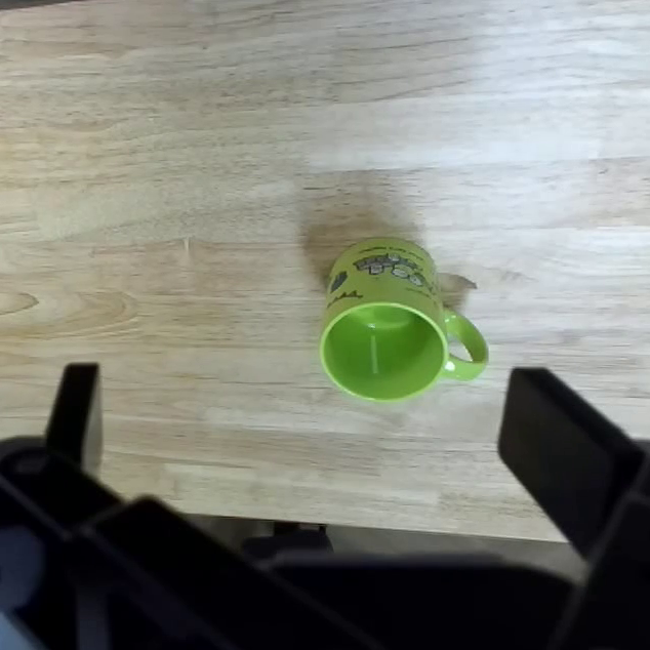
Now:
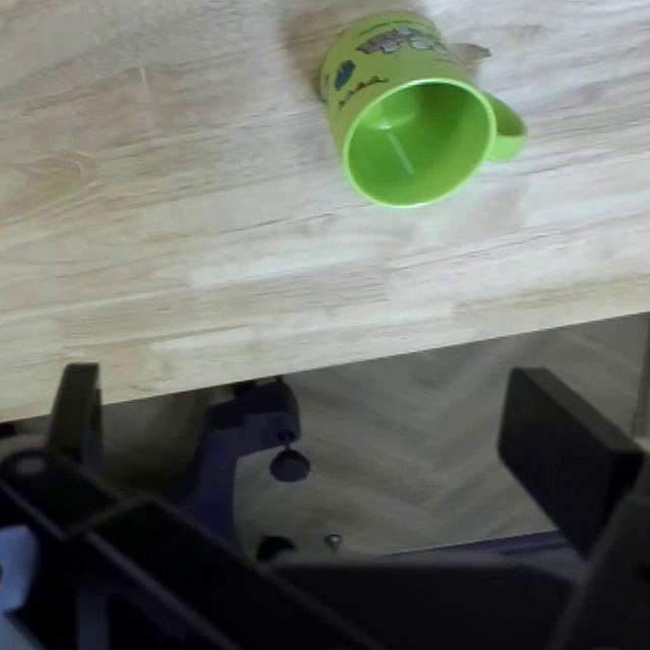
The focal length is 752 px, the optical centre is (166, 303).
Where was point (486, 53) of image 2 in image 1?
[473, 286]
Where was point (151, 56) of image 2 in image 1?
[194, 233]
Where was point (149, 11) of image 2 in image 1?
[197, 200]
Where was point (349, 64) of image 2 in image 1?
[344, 274]
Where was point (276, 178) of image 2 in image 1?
[285, 348]
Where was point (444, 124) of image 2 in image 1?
[422, 338]
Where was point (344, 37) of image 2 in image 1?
[350, 250]
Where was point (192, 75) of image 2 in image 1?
[225, 253]
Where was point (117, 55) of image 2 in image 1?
[168, 227]
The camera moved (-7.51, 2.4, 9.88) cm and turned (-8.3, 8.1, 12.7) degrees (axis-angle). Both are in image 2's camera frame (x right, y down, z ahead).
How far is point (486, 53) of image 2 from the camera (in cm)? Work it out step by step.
Same point in image 1: (473, 286)
Lens distortion: small
Without the rotation = (473, 286) rotated by (8.3, -8.1, -12.7) degrees = (338, 126)
Parallax in x = 338 - 486 = -148 px
Pixels from centre = 338 - 166 = 172 px
Depth = (focal length × move right - pixels from centre × move ahead) / parallax = (752 × (-7.51) - 172 × 9.88) / (-148) = (-5647.52 - 1699.36) / (-148) = -7346.88 / (-148) = 49.6 cm
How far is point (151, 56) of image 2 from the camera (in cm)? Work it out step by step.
Same point in image 1: (194, 233)
Lens distortion: small
Without the rotation = (194, 233) rotated by (8.3, -8.1, -12.7) degrees = (58, 128)
Parallax in x = 58 - 151 = -93 px
Pixels from centre = 58 - 166 = -108 px
Depth = (focal length × move right - pixels from centre × move ahead) / parallax = (752 × (-7.51) - (-108) × 9.88) / (-93) = (-5647.52 - (-1067.04)) / (-93) = -4580.48 / (-93) = 49.3 cm
